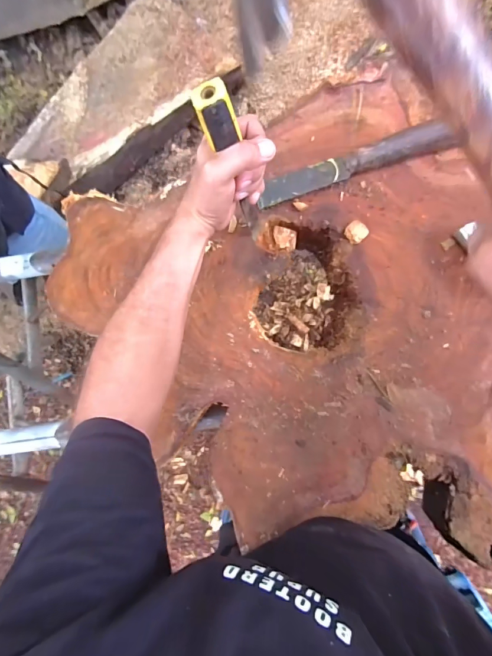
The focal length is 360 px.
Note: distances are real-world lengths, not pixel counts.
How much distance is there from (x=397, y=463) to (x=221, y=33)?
181.2 cm

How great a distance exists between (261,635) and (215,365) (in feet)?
1.09

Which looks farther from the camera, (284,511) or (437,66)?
(284,511)

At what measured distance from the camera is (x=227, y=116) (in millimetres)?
299

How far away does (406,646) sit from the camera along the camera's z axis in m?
0.25

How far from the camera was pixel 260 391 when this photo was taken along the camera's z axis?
508 mm

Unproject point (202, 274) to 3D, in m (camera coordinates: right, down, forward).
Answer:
(-0.067, -0.081, 0.532)

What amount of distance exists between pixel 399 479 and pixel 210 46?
1.65 meters

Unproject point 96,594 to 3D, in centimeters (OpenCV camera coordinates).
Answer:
(-8.9, 15.8, 21.0)

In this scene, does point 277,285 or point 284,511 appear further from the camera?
point 277,285

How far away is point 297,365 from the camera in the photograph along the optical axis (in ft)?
1.67

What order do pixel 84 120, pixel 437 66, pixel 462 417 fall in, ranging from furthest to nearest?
pixel 84 120, pixel 462 417, pixel 437 66

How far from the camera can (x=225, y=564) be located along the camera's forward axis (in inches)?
10.50

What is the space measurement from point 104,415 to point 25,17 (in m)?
2.05

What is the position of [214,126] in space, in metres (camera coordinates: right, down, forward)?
(-0.028, -0.174, 0.303)

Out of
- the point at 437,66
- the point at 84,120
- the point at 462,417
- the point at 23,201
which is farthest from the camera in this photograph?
the point at 84,120

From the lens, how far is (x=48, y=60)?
5.111ft

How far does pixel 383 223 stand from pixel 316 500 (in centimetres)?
39.3

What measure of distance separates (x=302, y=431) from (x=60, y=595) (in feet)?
1.14

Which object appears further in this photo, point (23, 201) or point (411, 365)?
point (23, 201)

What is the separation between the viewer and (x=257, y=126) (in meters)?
0.36

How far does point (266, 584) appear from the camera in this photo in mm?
252

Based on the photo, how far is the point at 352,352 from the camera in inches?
19.83
